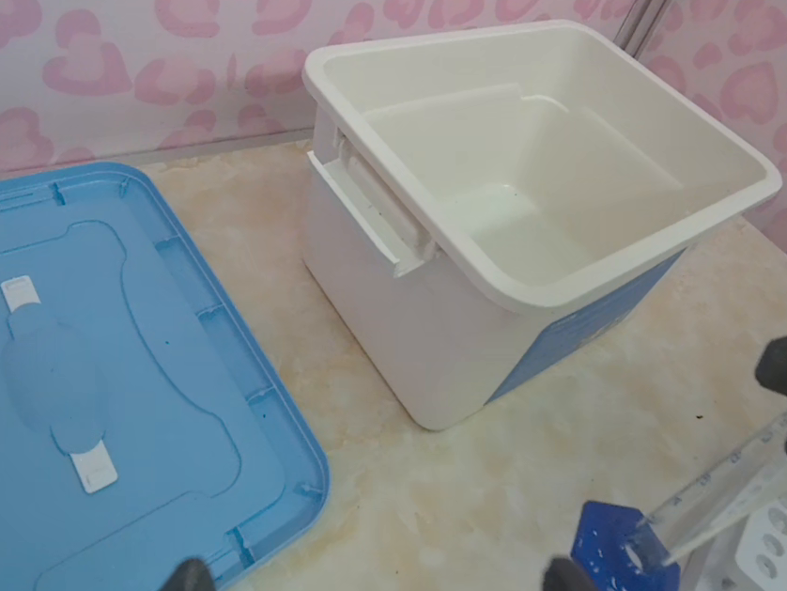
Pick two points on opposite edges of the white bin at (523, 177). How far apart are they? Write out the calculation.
Actual size: about 34.3 cm
Edge pixels: (321, 287), (640, 64)
Size in the image = sqrt((640 - 321)^2 + (287 - 64)^2) = 389 px
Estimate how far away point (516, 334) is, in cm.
36.5
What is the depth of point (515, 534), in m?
0.421
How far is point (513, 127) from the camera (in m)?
0.632
